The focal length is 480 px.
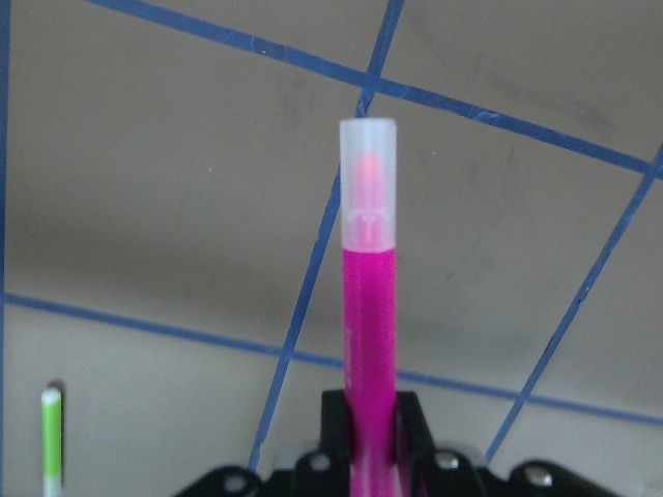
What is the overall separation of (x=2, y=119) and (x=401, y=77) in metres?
0.276

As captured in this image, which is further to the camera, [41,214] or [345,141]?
[41,214]

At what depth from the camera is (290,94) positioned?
33.3 centimetres

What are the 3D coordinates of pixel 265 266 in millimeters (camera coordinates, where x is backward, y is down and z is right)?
(-388, 17, -58)

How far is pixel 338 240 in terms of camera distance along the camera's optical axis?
38.3 centimetres

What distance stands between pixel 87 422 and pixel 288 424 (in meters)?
0.185

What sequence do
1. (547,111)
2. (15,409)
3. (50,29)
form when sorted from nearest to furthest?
(50,29), (547,111), (15,409)

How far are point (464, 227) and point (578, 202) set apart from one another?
94mm

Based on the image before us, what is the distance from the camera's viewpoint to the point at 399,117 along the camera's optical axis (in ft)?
1.135

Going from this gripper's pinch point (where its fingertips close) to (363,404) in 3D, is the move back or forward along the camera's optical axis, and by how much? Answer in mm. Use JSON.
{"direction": "back", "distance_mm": 21}

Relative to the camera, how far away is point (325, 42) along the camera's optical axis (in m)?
0.321

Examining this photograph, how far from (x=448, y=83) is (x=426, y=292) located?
17.1 centimetres

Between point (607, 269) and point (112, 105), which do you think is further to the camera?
point (607, 269)

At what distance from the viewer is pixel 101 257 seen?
37.3cm

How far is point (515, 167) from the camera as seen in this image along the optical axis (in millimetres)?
369

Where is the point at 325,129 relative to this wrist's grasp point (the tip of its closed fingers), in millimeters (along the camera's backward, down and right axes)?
(-186, -143, -19)

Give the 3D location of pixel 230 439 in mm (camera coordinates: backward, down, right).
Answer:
(-463, 188, -104)

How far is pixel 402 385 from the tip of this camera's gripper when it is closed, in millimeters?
304

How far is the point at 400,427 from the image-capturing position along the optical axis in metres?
0.140

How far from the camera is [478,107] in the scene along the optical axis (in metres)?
0.347

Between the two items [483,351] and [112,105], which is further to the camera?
[483,351]

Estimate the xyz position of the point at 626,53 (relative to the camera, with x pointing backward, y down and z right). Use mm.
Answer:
(-339, -137, 205)

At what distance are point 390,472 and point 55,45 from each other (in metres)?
0.326

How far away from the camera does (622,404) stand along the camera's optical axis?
1.591ft

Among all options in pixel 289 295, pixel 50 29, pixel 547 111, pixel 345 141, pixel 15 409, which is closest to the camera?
pixel 345 141

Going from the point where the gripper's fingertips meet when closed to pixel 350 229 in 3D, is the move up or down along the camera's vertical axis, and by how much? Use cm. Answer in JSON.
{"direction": "up", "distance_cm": 6.4}

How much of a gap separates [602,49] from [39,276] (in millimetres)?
454
